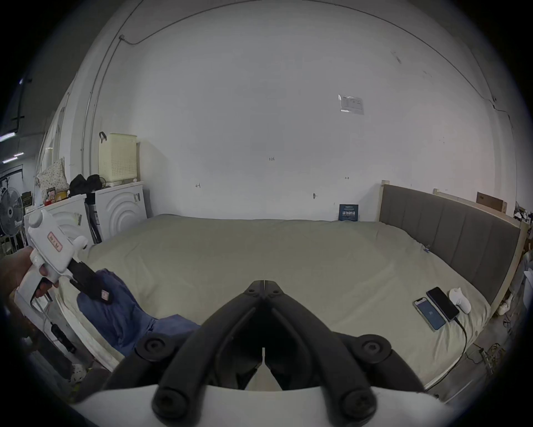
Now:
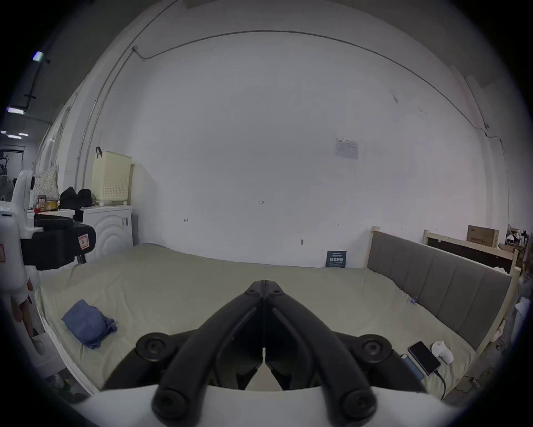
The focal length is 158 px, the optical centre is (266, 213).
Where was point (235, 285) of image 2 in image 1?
[252, 238]
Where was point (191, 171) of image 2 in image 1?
[198, 137]
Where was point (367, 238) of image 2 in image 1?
[378, 191]
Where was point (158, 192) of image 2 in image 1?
[167, 163]
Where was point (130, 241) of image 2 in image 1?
[144, 215]
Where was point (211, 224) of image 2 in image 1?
[223, 186]
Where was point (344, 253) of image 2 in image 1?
[356, 206]
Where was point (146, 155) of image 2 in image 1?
[151, 131]
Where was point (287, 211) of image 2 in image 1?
[297, 166]
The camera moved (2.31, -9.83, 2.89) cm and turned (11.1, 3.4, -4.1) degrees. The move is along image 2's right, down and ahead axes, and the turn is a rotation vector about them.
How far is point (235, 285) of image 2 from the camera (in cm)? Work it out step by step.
Same point in image 1: (252, 238)
Lens distortion: too large to triangulate
Depth by eye ~ 78.0 cm
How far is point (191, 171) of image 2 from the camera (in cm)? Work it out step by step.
Same point in image 1: (198, 137)
Lens distortion: too large to triangulate
Depth by eye ~ 121.3 cm
